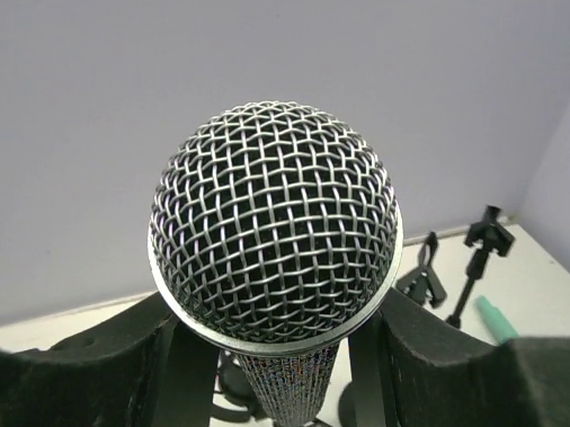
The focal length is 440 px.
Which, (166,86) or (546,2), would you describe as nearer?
(166,86)

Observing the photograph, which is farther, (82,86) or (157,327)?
(82,86)

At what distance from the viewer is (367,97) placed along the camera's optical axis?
27.62 inches

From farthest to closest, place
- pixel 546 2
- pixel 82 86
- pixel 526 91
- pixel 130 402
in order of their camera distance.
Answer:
pixel 526 91 → pixel 546 2 → pixel 82 86 → pixel 130 402

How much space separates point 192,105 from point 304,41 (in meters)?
0.182

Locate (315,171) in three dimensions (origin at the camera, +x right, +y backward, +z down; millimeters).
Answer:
(6, -82, -8)

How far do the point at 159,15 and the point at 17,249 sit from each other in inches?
16.29

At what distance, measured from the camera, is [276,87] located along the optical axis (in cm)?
64.4

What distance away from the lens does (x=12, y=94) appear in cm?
54.4

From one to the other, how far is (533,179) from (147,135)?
831 millimetres

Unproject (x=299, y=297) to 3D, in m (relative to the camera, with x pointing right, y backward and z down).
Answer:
(0.003, -0.079, 0.015)

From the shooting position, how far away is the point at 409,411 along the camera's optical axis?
62 mm

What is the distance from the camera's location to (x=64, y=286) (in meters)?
0.754

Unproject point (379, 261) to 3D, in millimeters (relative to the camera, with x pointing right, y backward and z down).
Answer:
(19, -89, 10)

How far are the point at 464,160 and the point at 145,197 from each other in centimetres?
60.5

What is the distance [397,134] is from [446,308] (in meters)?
0.331

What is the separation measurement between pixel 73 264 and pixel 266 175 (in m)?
0.737

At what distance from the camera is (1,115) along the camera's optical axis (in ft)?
1.824

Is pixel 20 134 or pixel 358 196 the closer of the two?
pixel 358 196

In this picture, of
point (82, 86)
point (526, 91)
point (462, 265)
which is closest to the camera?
point (82, 86)

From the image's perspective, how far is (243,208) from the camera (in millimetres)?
80

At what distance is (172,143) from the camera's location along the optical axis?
2.134 ft

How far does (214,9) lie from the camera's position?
1.808 ft
